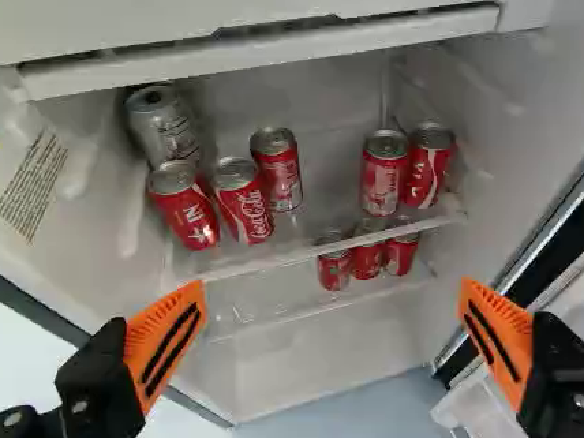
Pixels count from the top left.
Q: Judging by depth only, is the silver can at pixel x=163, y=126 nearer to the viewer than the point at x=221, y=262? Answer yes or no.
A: yes
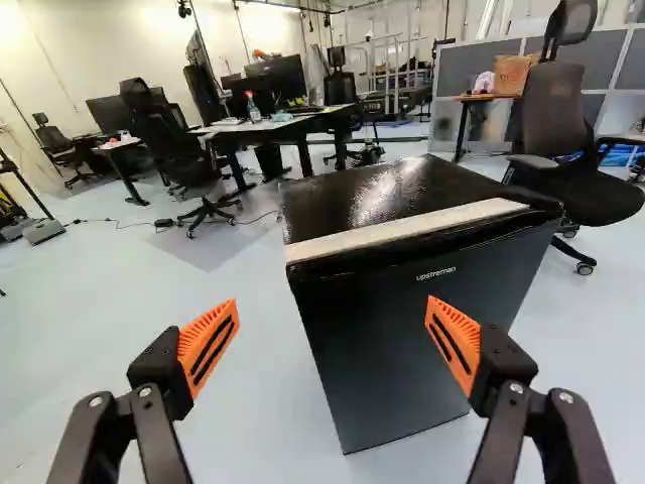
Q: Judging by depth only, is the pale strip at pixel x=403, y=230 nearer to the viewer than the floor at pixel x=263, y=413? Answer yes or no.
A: yes
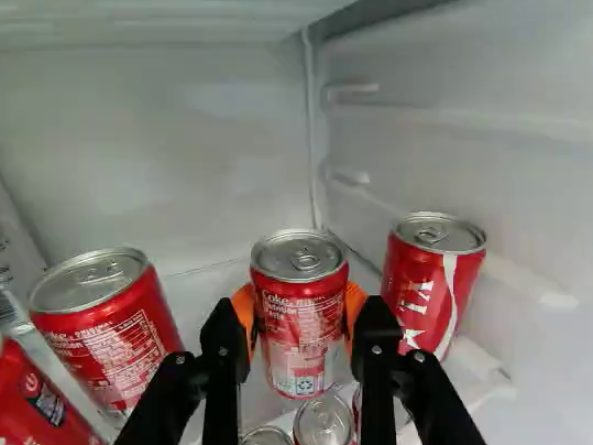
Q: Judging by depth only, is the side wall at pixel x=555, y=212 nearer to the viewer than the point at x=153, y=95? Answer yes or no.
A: yes
